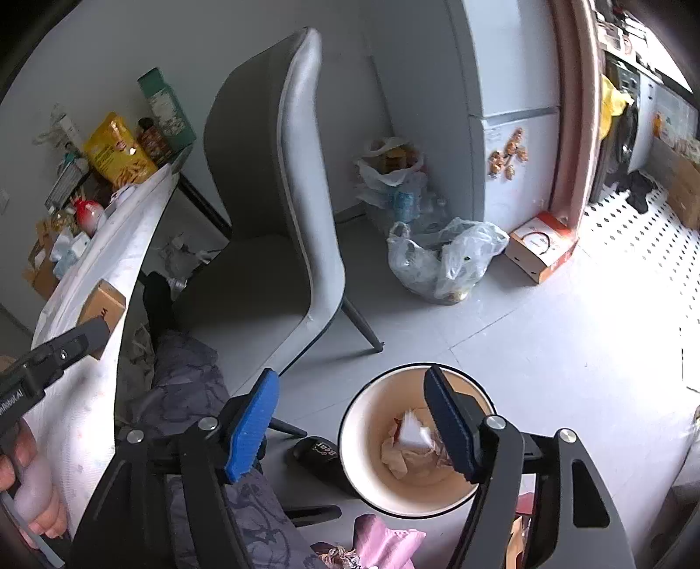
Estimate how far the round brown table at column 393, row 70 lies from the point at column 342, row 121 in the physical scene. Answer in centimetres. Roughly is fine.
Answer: Not found.
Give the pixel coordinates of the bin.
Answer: column 372, row 394
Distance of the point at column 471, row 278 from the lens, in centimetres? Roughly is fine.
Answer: 80
